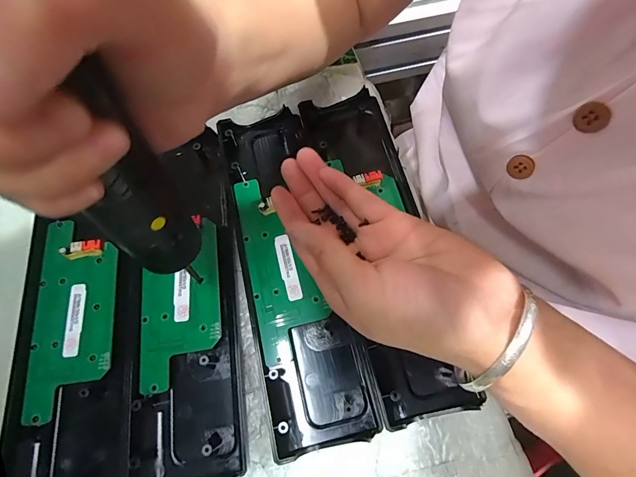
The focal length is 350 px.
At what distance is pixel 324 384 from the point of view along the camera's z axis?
23.6cm

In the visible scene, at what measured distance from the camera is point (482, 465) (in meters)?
0.222

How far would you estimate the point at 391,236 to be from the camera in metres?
0.195

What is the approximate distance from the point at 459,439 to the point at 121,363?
8.96 inches

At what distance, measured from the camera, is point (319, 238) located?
0.584 feet

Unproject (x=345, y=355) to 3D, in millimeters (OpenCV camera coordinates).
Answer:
(19, 81, 242)

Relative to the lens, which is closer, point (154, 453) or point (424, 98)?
point (154, 453)

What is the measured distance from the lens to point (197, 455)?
22.2 cm

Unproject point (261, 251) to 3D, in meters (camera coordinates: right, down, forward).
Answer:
(-0.042, 0.010, 0.260)

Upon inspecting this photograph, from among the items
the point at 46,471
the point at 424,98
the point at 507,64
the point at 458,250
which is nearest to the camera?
the point at 507,64

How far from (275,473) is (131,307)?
0.480 feet

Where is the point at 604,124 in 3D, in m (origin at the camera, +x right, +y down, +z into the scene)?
(0.108, -0.043, 0.133)

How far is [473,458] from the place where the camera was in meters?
0.223

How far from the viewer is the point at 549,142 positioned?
14.8cm

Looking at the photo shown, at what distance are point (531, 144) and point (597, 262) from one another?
5.9cm

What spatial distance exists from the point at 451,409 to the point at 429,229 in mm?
120

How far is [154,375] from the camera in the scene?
0.231 m

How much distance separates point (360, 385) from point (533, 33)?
211 millimetres

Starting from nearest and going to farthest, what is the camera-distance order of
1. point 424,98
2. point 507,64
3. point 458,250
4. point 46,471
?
1. point 507,64
2. point 458,250
3. point 46,471
4. point 424,98

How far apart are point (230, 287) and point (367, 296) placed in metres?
0.137

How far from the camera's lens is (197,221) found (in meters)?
0.262

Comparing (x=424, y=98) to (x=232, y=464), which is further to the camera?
(x=424, y=98)

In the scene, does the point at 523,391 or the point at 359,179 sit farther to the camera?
the point at 359,179
